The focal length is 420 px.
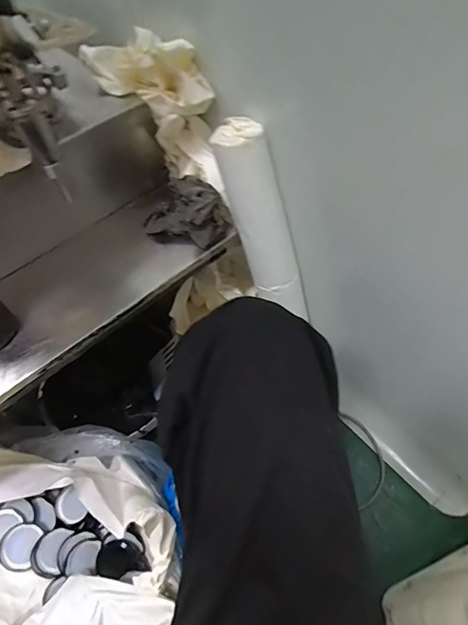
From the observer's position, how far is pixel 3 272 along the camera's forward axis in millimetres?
569

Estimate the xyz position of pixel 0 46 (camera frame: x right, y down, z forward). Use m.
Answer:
(-0.196, -0.223, 0.351)

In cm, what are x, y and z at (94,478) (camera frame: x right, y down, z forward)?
(-21.4, 25.6, 64.3)

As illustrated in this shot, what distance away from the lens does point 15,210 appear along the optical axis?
527 mm

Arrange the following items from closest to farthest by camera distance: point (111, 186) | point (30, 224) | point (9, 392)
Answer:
point (9, 392)
point (30, 224)
point (111, 186)

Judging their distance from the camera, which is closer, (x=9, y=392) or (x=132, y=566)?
(x=9, y=392)

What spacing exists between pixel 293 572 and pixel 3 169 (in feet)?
1.657

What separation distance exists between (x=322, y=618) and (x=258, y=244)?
437mm

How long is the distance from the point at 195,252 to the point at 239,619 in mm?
415

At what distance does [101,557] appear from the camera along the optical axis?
621 mm

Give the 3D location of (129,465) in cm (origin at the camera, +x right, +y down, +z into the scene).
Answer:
(-16.1, 23.5, 64.3)

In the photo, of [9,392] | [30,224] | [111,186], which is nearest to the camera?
[9,392]

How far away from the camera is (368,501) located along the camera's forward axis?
668 millimetres

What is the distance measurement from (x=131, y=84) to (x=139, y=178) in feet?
0.441

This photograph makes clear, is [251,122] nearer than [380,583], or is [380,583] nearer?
[251,122]

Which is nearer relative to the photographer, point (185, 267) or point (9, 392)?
point (9, 392)

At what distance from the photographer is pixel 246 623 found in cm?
31.7

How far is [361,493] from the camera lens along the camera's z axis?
2.206 feet

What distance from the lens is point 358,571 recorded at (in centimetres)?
33.1

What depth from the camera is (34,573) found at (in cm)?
62.0

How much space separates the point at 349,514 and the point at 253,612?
0.340 ft

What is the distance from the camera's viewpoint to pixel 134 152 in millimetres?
611

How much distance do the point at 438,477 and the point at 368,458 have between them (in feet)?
0.352
